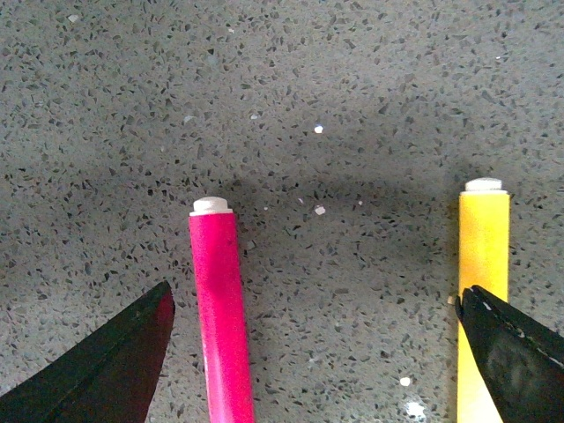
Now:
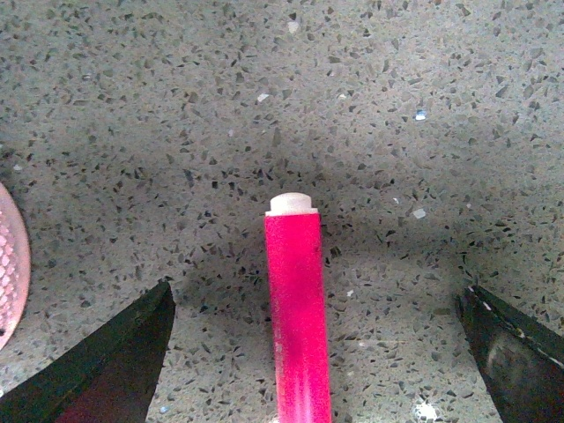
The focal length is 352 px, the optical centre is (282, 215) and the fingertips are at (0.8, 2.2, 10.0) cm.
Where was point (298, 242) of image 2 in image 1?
[216, 237]
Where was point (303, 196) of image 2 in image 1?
[220, 199]
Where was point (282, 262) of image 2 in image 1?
[204, 254]
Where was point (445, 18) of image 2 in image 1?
[335, 50]
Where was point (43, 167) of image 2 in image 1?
[3, 182]
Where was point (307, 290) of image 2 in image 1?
[226, 276]
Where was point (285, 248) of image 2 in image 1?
[205, 243]
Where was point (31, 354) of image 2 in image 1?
out of view
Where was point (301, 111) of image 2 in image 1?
[220, 129]
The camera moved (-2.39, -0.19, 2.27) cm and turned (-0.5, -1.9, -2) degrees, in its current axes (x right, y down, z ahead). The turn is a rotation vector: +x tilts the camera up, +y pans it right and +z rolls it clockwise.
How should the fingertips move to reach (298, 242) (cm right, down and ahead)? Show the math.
In image 1: (216, 237)
Lens distortion: small
With the camera's turn undone = (216, 237) rotated by (0.5, 1.9, 2) degrees = (227, 232)
Shift in x = 227 - 298 = -71 px
Pixels from centre = 227 - 282 = -55 px
Depth = (focal length × move right - pixels from centre × move ahead) / shift = (352 × (-2.39) - (-55) × 2.27) / (-71) = (-841.28 - (-124.85)) / (-71) = -716.43 / (-71) = 10.1 cm
Right of the camera = (x - centre x) × depth / focal length = (298 - 282) × 10.1 / 352 = 0.5 cm
Down from the camera = (y - centre y) × depth / focal length = (242 - 215) × 10.1 / 352 = 0.8 cm
From the fingertips = (right, down, depth) - fingertips = (0.5, 0.8, 10.1) - (0.8, 2.2, 10.0) = (-0.3, -1.4, 0.1) cm
Would closing now pinch that exact spot? maybe
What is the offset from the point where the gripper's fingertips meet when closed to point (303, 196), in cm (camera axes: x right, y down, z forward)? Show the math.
In image 1: (220, 199)
Lens distortion: small
With the camera's turn undone = (220, 199) rotated by (0.5, 1.9, 2) degrees = (233, 194)
Shift in x = 233 - 303 = -70 px
Pixels from centre = 233 - 282 = -49 px
Depth = (focal length × move right - pixels from centre × move ahead) / shift = (352 × (-2.39) - (-49) × 2.27) / (-70) = (-841.28 - (-111.23)) / (-70) = -730.05 / (-70) = 10.4 cm
Right of the camera = (x - centre x) × depth / focal length = (303 - 282) × 10.4 / 352 = 0.6 cm
Down from the camera = (y - centre y) × depth / focal length = (196 - 215) × 10.4 / 352 = -0.6 cm
From the fingertips = (right, down, depth) - fingertips = (0.6, -0.6, 10.4) - (0.8, 2.2, 10.0) = (-0.2, -2.8, 0.4) cm
Would closing now pinch that exact spot? no
